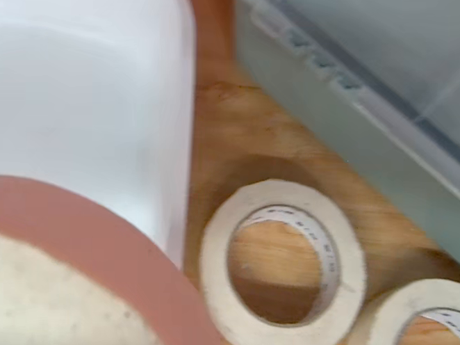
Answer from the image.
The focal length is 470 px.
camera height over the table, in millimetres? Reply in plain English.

It's 361 millimeters up.

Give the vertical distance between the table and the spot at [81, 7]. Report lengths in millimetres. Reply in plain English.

It's 27 millimeters up.

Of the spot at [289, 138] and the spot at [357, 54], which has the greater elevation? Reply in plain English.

It's the spot at [357, 54].

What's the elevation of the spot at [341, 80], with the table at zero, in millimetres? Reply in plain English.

Its height is 112 millimeters.

